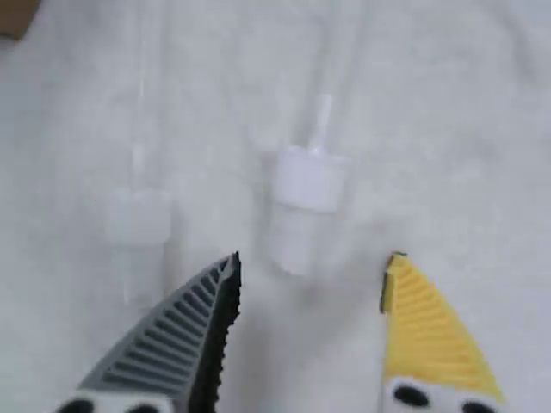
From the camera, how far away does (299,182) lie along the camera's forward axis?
0.138m

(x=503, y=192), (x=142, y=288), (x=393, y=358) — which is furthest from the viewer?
(x=142, y=288)

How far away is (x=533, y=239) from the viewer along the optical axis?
12.2 cm

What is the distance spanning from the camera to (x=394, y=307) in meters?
0.101

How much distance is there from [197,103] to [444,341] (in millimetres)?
112

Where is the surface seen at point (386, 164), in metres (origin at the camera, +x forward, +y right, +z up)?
(0.130, 0.037, 0.014)

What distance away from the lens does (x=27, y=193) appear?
17.0 cm

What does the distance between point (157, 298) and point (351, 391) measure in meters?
0.083

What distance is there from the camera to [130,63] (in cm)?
15.0

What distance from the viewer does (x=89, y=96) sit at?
156 mm

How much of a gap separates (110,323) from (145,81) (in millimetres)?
101

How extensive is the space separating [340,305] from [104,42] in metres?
0.134

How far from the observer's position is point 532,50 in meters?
0.116

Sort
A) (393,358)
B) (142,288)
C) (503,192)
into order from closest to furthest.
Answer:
(393,358)
(503,192)
(142,288)

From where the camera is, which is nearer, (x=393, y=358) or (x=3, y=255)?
(x=393, y=358)

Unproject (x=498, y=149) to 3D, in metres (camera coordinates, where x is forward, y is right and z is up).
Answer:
(0.121, 0.069, 0.018)

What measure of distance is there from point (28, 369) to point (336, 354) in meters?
0.145

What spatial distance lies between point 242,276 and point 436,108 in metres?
0.089

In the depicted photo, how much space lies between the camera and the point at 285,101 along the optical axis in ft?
0.445

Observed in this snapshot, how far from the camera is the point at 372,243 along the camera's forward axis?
134mm

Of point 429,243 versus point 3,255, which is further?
point 3,255

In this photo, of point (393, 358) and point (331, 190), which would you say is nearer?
point (393, 358)

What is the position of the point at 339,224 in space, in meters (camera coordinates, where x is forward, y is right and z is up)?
(0.136, 0.022, -0.006)
